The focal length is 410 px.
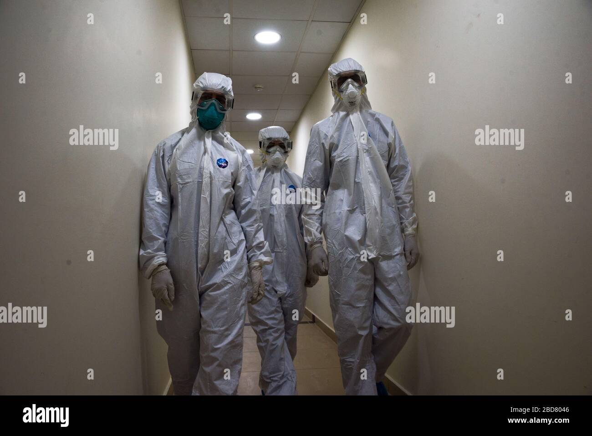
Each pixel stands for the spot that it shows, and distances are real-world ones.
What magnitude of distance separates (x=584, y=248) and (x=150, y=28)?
198cm

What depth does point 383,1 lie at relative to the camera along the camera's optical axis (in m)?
2.65

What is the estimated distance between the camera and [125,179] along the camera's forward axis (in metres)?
1.53

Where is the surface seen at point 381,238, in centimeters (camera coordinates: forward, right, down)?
(185, 38, 9)

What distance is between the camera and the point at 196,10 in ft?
9.91

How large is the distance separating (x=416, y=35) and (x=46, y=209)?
1.96m

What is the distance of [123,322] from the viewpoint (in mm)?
1466

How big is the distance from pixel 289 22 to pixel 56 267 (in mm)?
2761

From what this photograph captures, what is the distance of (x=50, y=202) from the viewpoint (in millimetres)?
965

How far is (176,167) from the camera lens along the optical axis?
1.72 meters

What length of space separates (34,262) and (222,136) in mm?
1130

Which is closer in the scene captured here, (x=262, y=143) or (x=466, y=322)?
(x=466, y=322)

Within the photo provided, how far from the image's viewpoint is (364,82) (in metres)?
2.12

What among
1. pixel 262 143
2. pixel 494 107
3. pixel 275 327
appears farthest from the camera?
pixel 262 143

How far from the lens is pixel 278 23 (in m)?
3.19

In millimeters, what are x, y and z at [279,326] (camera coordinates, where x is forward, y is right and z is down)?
(2283, -92, 597)

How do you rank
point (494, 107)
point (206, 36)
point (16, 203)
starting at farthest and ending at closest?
point (206, 36) > point (494, 107) > point (16, 203)

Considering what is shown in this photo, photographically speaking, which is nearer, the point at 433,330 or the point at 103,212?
the point at 103,212

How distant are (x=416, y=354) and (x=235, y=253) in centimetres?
115

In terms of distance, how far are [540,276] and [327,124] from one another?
3.96 feet

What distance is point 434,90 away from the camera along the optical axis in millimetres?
1996

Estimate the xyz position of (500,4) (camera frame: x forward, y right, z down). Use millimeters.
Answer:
(1492, 737, -769)

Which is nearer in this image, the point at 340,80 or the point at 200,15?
the point at 340,80
